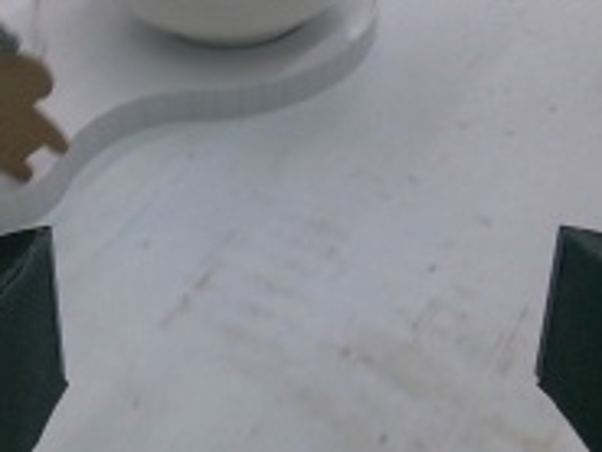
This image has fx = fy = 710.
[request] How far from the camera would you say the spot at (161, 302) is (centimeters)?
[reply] 23.5 cm
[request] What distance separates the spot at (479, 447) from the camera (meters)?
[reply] 0.206 m
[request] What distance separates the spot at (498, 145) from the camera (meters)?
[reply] 0.298 m
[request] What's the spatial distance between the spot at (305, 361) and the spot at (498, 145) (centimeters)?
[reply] 13.2 cm
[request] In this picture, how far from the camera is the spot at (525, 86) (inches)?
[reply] 12.8 in
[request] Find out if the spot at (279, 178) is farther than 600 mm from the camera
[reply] Nope
